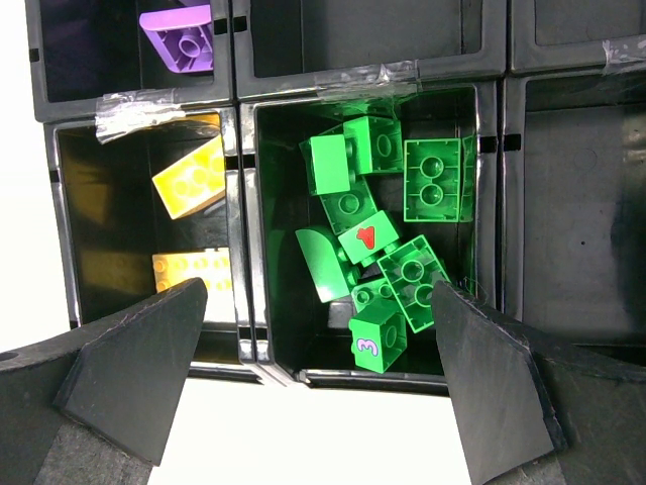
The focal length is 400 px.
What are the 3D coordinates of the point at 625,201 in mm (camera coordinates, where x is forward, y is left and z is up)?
(225, -169, 22)

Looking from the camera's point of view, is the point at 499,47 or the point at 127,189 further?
the point at 127,189

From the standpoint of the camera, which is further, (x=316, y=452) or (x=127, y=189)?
(x=316, y=452)

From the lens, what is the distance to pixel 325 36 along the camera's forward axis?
0.818ft

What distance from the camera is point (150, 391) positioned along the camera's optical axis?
10.7cm

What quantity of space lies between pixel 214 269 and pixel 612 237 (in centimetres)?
25.5

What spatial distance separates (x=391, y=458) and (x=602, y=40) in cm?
27.3

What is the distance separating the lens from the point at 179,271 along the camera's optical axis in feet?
0.95

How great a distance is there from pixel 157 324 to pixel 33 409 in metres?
0.04

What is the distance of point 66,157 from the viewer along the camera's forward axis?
22.4cm

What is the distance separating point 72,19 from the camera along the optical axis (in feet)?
0.74

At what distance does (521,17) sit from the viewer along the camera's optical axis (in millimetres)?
154

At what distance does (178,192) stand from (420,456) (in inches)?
9.72

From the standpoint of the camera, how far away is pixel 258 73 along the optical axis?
18.5 cm

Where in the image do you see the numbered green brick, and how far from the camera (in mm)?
(374, 342), 224 mm

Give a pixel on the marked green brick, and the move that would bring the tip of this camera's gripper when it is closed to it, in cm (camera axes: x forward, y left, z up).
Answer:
(369, 238), offset (8.0, -2.8, 1.9)

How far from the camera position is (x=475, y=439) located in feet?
0.34

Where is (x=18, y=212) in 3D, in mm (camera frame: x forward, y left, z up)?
(327, 262, 23)

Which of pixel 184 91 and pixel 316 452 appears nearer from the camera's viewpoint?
pixel 184 91
